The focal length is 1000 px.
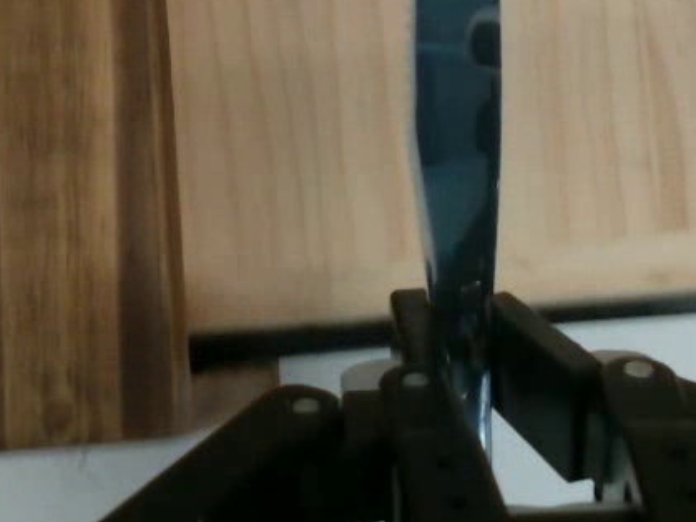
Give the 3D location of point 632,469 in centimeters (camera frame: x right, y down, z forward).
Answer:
(3.2, 2.4, 11.8)

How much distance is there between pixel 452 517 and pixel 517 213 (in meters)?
0.290

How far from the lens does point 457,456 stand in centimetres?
12.1

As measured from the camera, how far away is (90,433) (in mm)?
283

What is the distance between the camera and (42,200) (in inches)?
11.15

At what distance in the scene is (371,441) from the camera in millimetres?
144

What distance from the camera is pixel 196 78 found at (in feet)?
1.287

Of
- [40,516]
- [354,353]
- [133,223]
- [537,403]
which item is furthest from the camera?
[40,516]

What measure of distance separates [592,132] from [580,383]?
24.6 centimetres

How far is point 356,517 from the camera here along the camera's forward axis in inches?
5.82

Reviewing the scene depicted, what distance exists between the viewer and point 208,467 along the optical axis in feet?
0.421

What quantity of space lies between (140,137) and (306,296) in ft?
0.401

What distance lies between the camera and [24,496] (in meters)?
0.426

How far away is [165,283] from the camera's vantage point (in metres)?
0.282

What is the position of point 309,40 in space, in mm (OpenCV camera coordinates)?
(-15, -86, 390)

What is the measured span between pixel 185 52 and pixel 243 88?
2.8 centimetres

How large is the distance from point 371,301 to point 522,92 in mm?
99

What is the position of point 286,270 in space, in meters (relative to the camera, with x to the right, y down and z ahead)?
(-0.024, 0.004, 0.387)

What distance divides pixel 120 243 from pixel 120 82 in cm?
4.6

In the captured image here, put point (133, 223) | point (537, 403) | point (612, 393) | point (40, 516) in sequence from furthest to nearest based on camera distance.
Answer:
point (40, 516), point (133, 223), point (537, 403), point (612, 393)

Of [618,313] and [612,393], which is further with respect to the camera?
[618,313]

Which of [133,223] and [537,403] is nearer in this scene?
[537,403]

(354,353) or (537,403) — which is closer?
(537,403)
